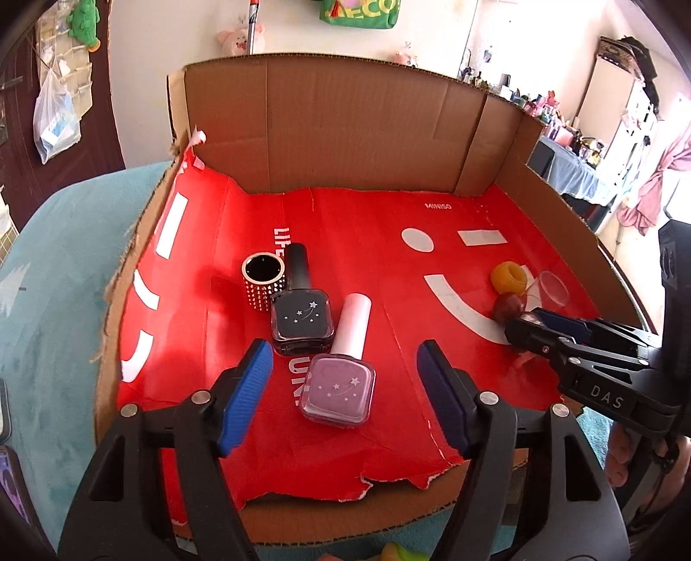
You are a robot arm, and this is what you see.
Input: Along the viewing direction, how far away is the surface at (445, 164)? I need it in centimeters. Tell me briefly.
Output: Its depth is about 26.3 centimetres.
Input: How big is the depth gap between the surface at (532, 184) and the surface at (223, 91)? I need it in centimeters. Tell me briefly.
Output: I'd say 7.8 centimetres.
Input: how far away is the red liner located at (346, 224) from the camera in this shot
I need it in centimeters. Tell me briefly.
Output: That's 22.8 centimetres.
